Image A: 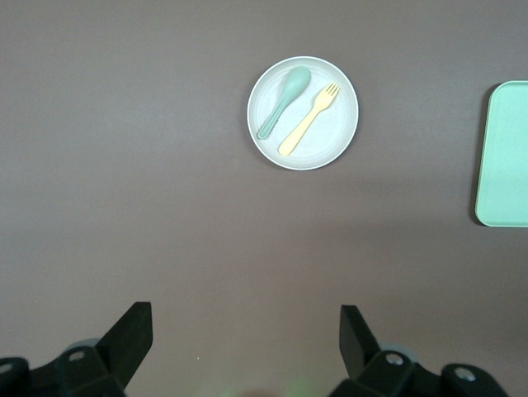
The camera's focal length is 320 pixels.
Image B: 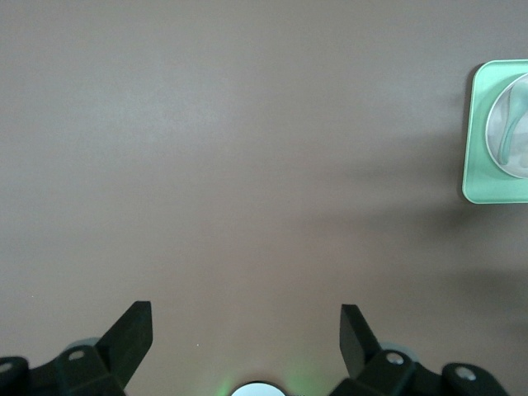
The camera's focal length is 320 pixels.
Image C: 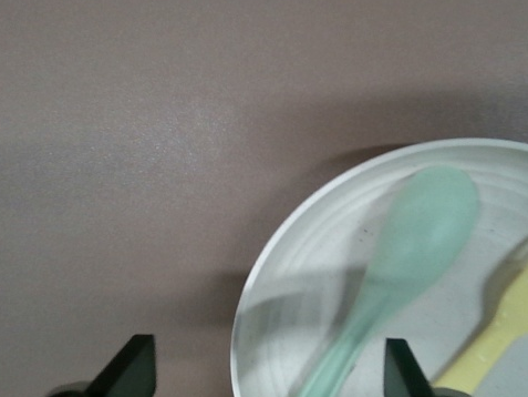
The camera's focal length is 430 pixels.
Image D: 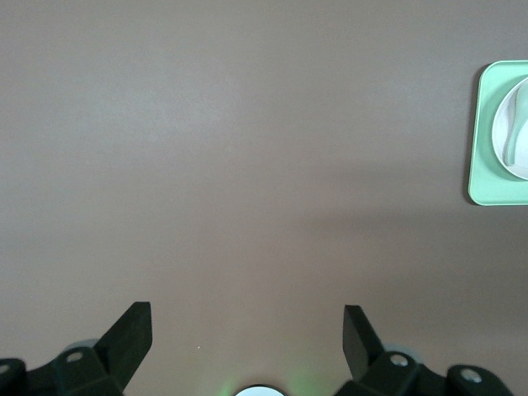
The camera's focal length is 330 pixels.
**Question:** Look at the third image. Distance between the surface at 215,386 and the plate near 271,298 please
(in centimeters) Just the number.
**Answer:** 5.8

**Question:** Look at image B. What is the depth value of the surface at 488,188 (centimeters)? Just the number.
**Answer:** 62.3

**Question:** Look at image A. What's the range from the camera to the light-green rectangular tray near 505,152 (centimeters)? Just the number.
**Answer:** 58.1

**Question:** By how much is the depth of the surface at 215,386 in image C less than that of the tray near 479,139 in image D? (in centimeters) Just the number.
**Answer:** 38.5

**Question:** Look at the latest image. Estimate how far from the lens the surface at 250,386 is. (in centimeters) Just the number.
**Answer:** 71.2

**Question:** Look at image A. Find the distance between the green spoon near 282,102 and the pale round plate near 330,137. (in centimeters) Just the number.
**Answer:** 10.8

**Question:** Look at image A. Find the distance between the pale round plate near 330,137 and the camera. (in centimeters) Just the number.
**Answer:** 59.7

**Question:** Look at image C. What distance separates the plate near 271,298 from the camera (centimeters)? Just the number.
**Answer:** 20.5

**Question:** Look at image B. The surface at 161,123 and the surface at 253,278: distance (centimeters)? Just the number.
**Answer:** 35.9

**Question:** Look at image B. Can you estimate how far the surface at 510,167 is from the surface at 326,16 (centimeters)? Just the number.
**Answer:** 44.7

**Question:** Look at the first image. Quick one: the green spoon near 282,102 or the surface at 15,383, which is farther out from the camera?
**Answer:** green spoon near 282,102

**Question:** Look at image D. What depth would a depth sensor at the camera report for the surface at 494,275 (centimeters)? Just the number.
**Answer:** 65.6

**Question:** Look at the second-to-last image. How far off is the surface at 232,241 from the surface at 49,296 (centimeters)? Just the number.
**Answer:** 9.8

